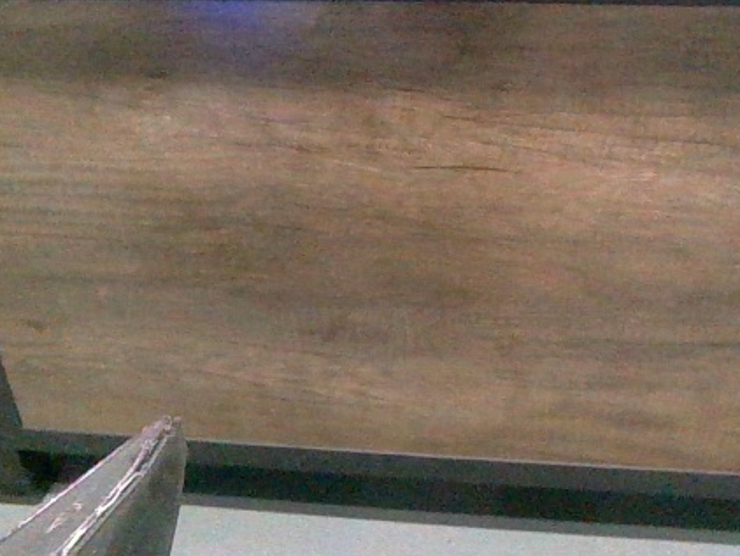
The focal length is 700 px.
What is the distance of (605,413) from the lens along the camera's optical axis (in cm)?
58.5

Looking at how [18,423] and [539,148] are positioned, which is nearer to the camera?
[539,148]

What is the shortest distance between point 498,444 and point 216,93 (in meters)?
0.381

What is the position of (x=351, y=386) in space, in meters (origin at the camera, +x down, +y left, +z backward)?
(0.094, 0.015, -0.604)

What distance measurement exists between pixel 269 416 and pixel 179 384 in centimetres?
8.3

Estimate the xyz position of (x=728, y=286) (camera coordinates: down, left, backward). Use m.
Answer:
(0.007, -0.266, -0.503)

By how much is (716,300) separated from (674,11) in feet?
0.712

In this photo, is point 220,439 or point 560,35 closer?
point 560,35

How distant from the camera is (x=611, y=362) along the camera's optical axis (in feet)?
1.818

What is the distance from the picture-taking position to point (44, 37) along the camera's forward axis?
1.552 ft

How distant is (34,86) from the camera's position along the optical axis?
491mm

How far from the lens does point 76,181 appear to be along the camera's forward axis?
1.723 ft

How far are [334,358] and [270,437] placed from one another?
11.8 centimetres

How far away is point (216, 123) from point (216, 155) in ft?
0.077

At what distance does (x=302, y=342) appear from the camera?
1.911ft

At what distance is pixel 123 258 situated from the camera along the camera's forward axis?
1.824 ft

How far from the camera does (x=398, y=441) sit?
0.636m

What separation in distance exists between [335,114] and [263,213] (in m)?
0.095

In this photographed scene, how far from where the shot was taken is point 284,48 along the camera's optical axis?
45.8cm

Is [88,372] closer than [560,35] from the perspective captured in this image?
No

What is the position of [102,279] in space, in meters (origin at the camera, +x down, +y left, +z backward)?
(0.002, 0.213, -0.569)
